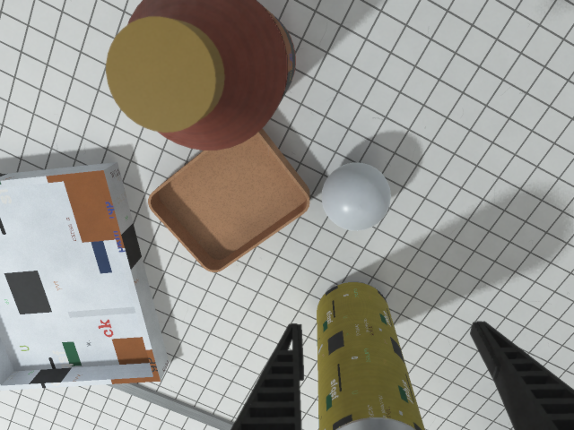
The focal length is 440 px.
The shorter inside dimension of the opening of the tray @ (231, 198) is 6.7 centimetres.
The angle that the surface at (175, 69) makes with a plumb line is 90 deg.
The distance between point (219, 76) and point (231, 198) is 18.2 centimetres.
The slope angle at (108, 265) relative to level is 0 deg.
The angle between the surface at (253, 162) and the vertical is 90 deg.
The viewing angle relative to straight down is 21 deg.
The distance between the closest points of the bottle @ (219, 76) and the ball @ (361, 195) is 5.4 centimetres.
